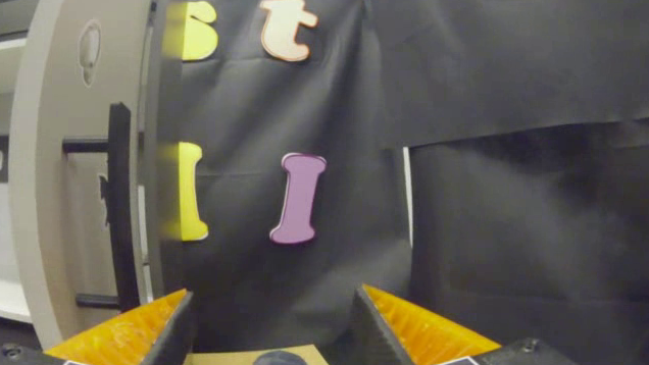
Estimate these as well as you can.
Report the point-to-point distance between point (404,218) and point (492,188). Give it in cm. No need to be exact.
33 centimetres
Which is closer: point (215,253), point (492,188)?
point (492,188)
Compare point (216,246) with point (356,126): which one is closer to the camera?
point (216,246)
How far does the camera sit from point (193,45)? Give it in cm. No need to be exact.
76 centimetres
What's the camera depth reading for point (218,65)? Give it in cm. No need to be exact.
80 centimetres
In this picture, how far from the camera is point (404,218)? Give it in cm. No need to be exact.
94 centimetres
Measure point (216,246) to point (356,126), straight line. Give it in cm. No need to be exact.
53 centimetres
